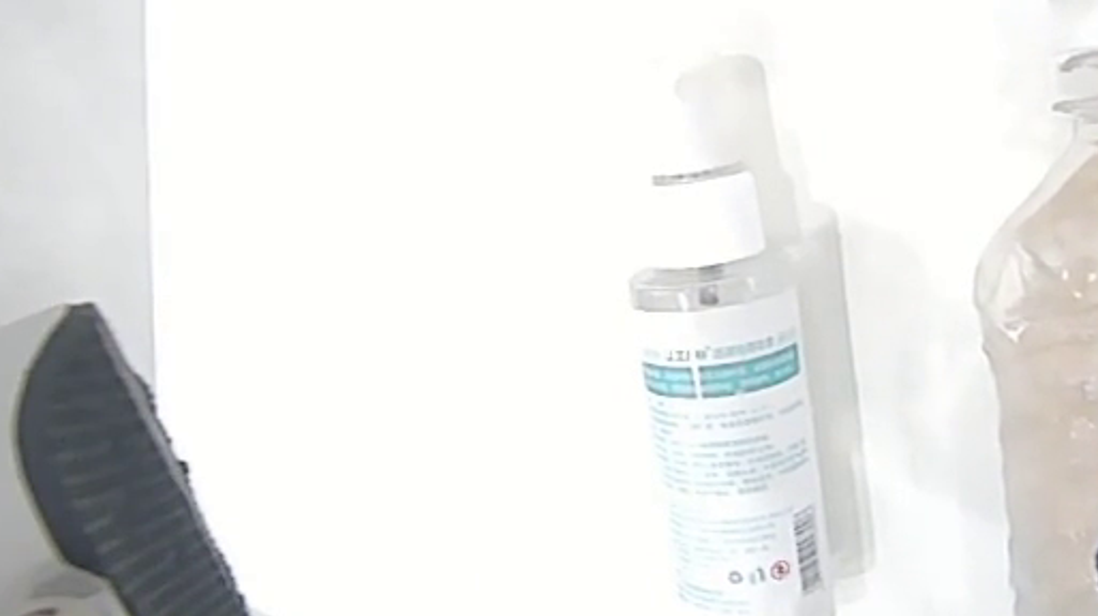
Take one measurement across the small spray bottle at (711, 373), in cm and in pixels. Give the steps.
Real size ≈ 3.6 cm
Edge pixels: (646, 384), (802, 360)
Size in pixels = √((802 − 646)² + (384 − 360)²) = 158 px
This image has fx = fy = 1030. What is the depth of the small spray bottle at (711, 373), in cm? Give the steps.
Depth = focal length × real size ÷ size in pixels = 1030 × 3.6 ÷ 158 = 23.5 cm
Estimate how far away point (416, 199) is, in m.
0.293
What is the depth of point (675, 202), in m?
0.228
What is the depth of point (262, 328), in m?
0.333
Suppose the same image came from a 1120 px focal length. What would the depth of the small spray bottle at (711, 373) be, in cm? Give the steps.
Depth = focal length × real size ÷ size in pixels = 1120 × 3.6 ÷ 158 = 25.5 cm
